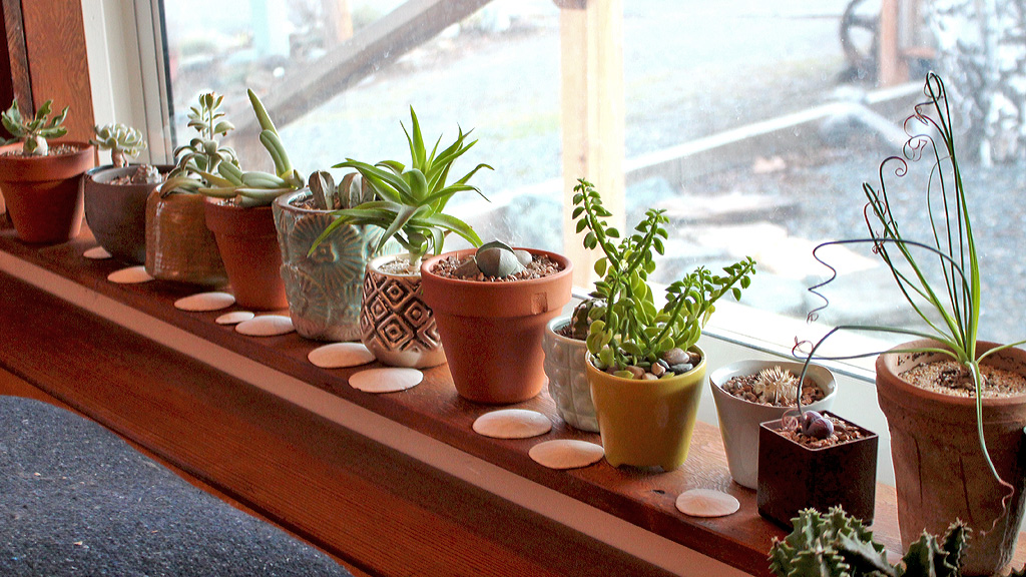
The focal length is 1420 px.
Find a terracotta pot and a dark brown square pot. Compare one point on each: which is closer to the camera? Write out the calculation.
Terracotta pot: at (495, 329), depth ~ 106.2 cm
Dark brown square pot: at (815, 476), depth ~ 88.7 cm
Compare the depths: 88.7 < 106.2
Closer to the camera: dark brown square pot
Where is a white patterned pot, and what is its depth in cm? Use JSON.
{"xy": [568, 377], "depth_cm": 104.7}
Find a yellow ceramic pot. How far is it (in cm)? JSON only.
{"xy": [646, 416], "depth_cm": 97.4}
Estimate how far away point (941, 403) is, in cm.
83.3
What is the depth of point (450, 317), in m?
1.071
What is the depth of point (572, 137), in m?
1.249
